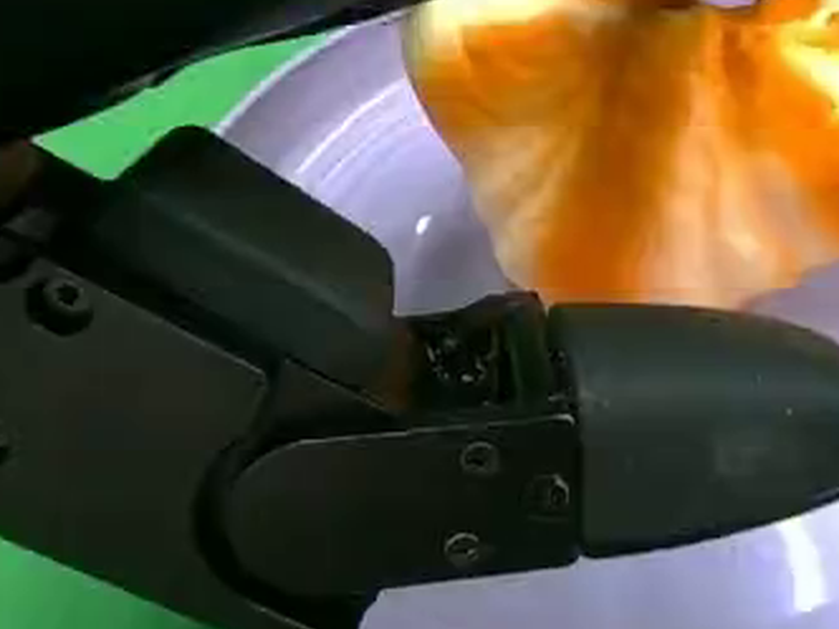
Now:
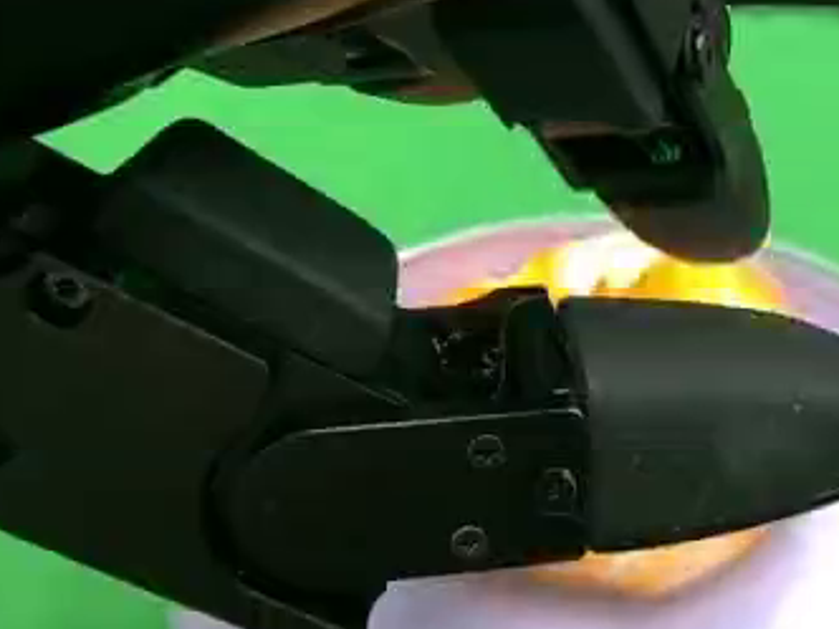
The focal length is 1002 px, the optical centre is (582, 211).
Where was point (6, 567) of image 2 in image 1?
out of view
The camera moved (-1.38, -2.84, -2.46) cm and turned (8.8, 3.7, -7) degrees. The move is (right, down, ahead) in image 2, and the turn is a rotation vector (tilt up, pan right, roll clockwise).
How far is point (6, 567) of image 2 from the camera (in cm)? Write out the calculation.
Same point in image 1: out of view, so can't triangulate
Depth ~ 20.5 cm
